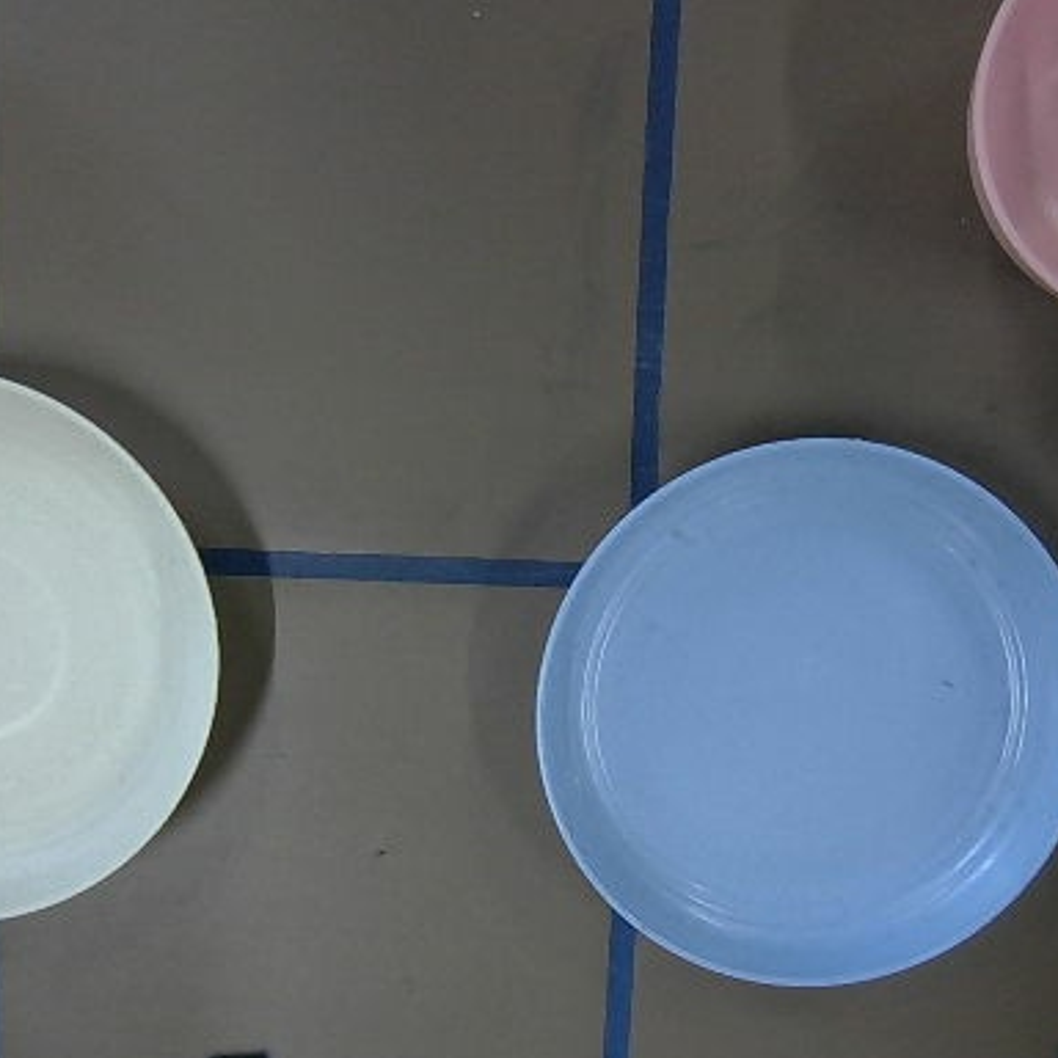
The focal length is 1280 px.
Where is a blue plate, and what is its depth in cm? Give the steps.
Location: (816, 684)
Edge pixels: (815, 442), (815, 984)
Size in the image = 984 - 442 = 542 px
True size ≈ 20.1 cm
Depth = focal length · true size / size in the image = 1280 · 20.1 / 542 = 47.5 cm
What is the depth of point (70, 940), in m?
0.498
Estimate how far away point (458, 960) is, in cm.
49.9
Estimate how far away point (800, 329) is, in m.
0.465
